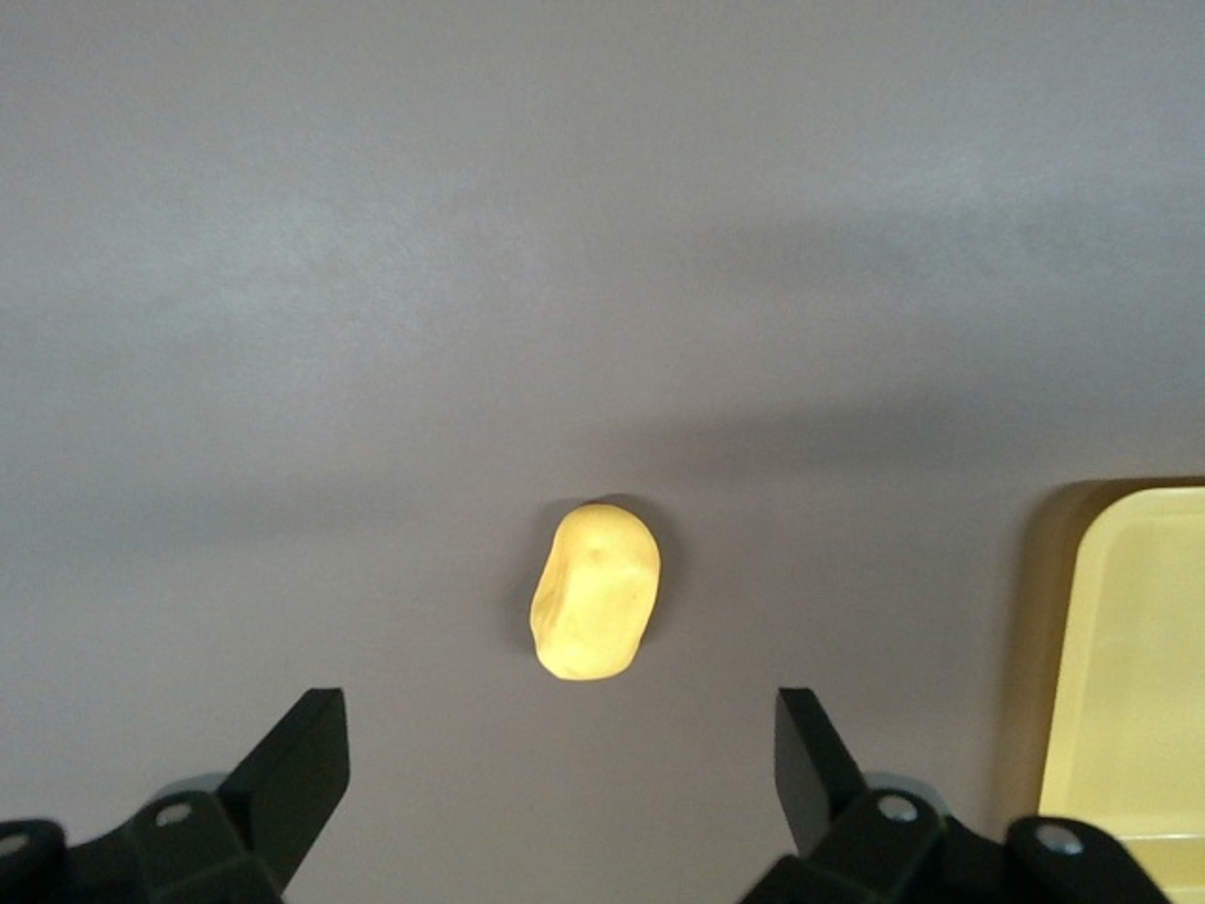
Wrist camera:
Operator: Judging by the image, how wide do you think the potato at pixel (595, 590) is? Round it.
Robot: About 6 cm.
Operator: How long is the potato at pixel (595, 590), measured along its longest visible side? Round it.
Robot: I make the potato at pixel (595, 590) about 9 cm.
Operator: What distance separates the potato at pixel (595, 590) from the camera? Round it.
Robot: Estimated at 35 cm.
